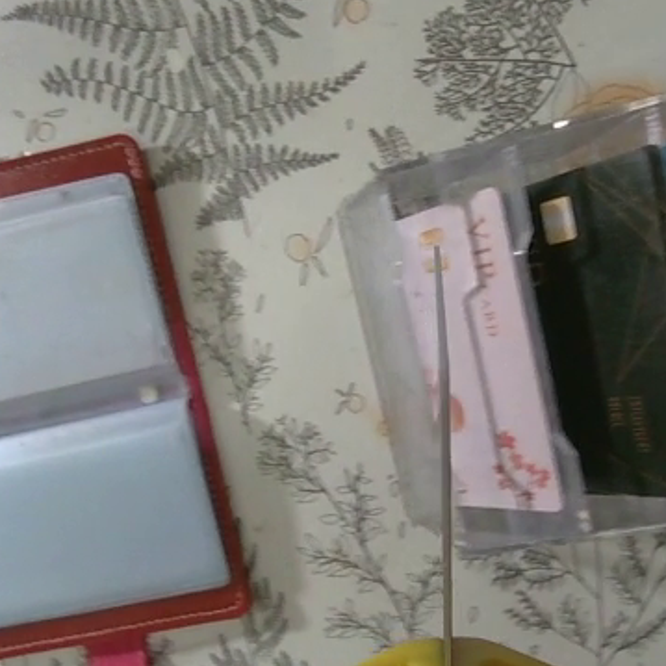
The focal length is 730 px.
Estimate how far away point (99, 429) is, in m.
0.231
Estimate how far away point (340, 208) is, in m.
0.226
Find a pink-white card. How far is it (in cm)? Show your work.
Location: (503, 462)
Endpoints: (444, 206), (510, 508)
Span in the image = √((510 − 444)² + (508 − 206)²) = 309 px
Actual span ≈ 8.5 cm
Distance = focal length × actual span / span in the image = 730 × 8.5 / 309 = 20.1 cm
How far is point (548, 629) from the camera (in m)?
0.243
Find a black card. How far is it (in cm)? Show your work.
Location: (607, 258)
Endpoints: (587, 167), (653, 496)
Span in the image = √((653 − 587)² + (496 − 167)²) = 336 px
Actual span ≈ 8.4 cm
Distance = focal length × actual span / span in the image = 730 × 8.4 / 336 = 18.2 cm
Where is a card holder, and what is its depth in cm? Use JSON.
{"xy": [13, 286], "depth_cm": 22.5}
